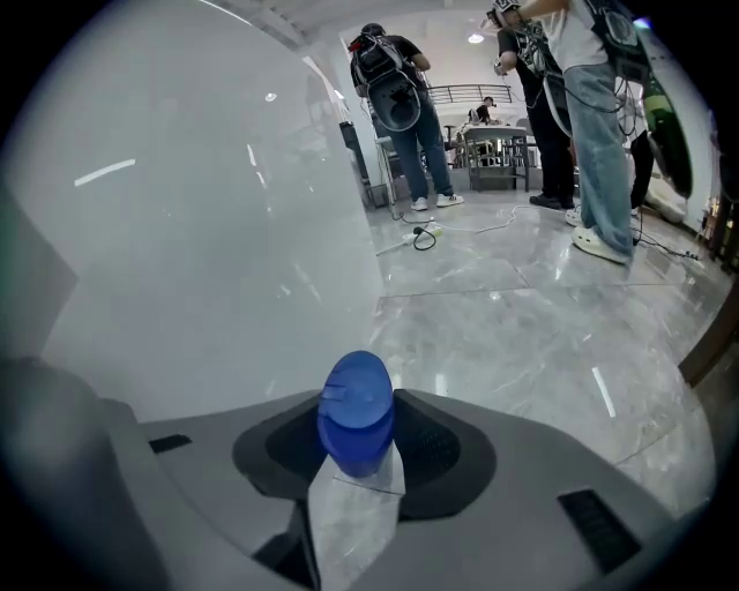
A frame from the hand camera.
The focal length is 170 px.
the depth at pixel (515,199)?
Roughly 112.3 centimetres.
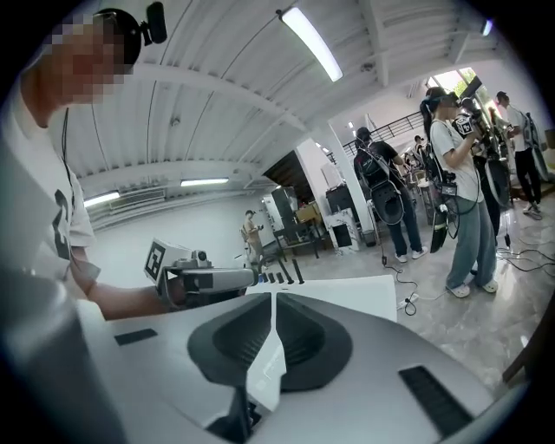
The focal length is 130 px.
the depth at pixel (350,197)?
Roughly 257.1 centimetres.
